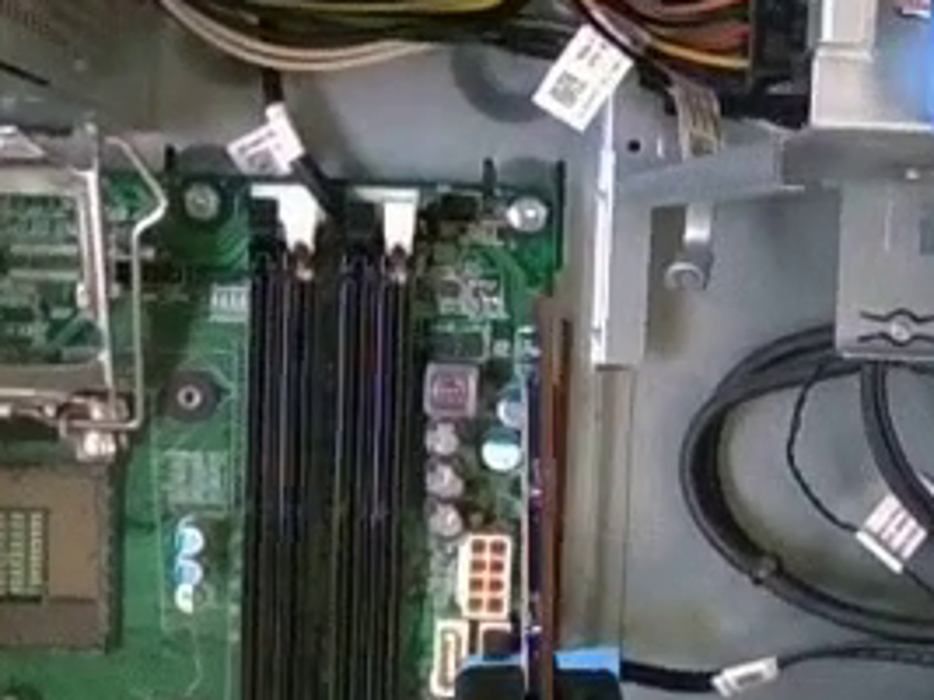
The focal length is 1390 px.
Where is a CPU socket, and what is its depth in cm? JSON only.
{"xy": [22, 526], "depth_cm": 30.9}
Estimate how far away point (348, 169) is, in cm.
31.5
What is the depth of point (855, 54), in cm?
16.3
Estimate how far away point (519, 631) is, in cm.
30.8
